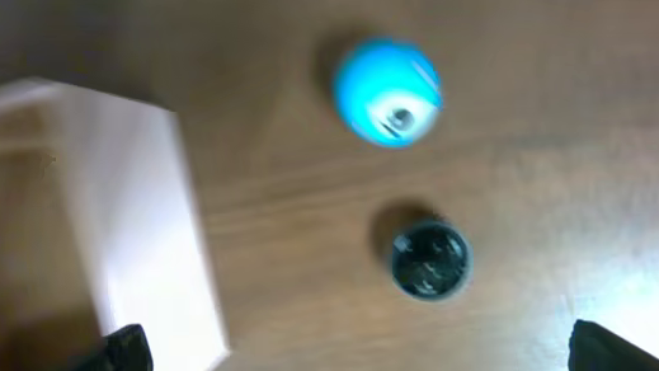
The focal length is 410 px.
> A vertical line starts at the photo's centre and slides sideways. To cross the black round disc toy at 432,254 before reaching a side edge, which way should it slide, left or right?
right
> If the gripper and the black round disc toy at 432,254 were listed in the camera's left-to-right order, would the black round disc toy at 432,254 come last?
yes
